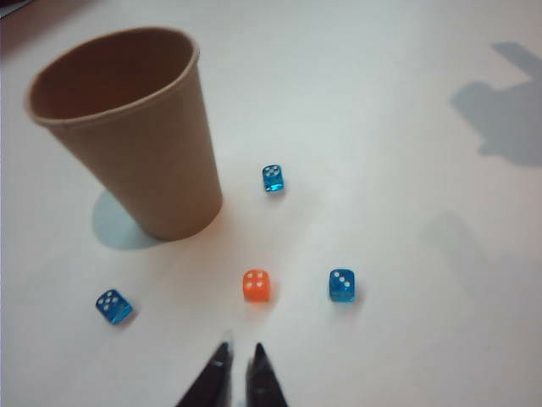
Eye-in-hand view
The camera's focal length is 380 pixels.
Prompt: Suppose the left side of the image were blacked out. Would the tan paper cup be hidden?
Response: yes

Prompt: If one arm comes in from the left edge of the photo and another from the right, which arm is nearer to the tan paper cup, left or right?
Response: left

Prompt: Which is safer from a crop that removes the bottom part of the photo, the orange die at (x=257, y=284) or the tan paper cup?
Response: the tan paper cup

Prompt: If the picture loses rows of pixels from its top, does the orange die at (x=257, y=284) outlast the tan paper cup?
Response: yes

